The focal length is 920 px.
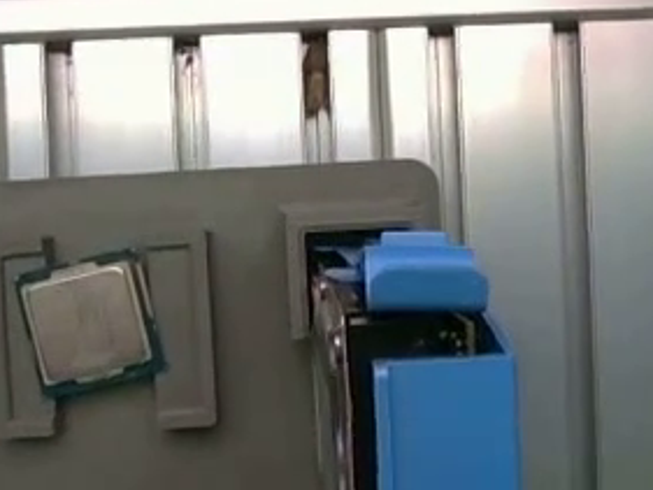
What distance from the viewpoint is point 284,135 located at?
0.285m

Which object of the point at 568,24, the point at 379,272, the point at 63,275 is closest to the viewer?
the point at 379,272

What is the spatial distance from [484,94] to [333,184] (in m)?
0.056

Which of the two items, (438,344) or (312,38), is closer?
(438,344)

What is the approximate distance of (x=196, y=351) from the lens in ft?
0.892

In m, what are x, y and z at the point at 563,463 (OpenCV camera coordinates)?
(0.075, 0.069, 0.293)

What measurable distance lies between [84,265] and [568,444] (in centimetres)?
15.9

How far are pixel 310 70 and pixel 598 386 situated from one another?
135mm

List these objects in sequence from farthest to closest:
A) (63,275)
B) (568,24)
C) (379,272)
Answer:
(568,24), (63,275), (379,272)

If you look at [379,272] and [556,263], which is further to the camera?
[556,263]

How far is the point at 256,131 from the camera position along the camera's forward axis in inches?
11.23

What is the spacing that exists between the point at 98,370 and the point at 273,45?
0.111 meters

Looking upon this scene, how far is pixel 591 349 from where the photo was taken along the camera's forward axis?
29.1cm

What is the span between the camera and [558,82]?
0.947ft

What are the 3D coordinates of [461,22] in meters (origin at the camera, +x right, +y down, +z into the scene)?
(0.042, -0.070, 0.285)

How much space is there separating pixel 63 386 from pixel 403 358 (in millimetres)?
165

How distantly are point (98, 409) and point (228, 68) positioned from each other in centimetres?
11.1

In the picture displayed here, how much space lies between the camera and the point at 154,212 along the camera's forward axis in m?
0.277

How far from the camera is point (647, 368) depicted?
0.292m

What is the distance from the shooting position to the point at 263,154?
11.22 inches

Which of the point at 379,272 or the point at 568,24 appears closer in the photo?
the point at 379,272

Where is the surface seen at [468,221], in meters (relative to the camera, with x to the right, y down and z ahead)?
(0.045, -0.007, 0.288)

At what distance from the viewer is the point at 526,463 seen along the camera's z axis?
29.3 cm
